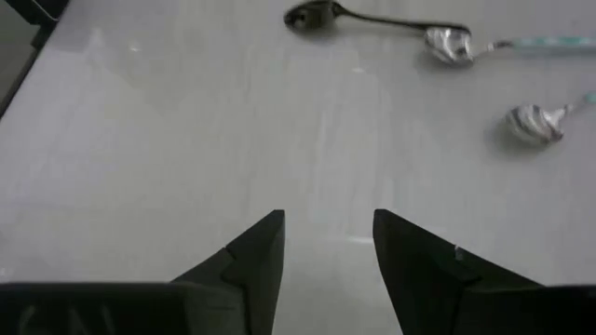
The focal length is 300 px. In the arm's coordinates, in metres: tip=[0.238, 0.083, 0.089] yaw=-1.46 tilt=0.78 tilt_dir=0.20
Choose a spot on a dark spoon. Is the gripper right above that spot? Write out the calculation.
Dark spoon: at (372, 18)
Spot straight below the gripper: (329, 257)
Error right in the picture ≈ 0.046 m
Error up in the picture ≈ 0.209 m
Picture right, in the arm's axes = (cos(yaw), sin(yaw)) = (cos(-1.46), sin(-1.46)) = (0.111, -0.994)
Picture up, in the arm's axes = (-sin(yaw), cos(yaw)) = (0.994, 0.111)
Move = error right × picture right + error up × picture up = 0.046 × (0.111, -0.994) + 0.209 × (0.994, 0.111) = (0.213, -0.023) m
Target = tip + move = (0.238, 0.083) + (0.213, -0.023) = (0.451, 0.060) m
Length of the move = √(0.213² + (-0.023)²) = 0.214 m
Lined up (within 0.02 m)? 0.214 ≥ 0.02, so no
